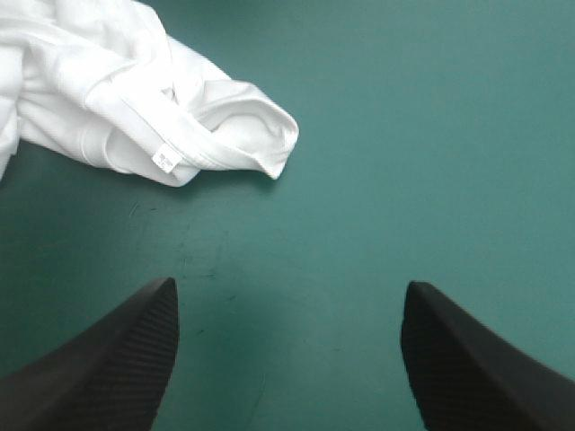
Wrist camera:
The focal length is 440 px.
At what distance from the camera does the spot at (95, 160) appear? Looks like 0.328m.
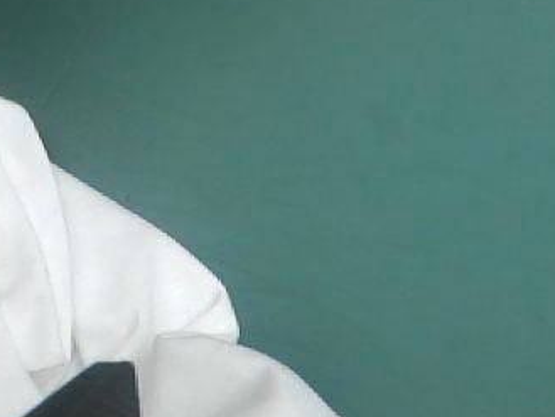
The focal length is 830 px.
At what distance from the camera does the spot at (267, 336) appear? Looks like 0.296m.
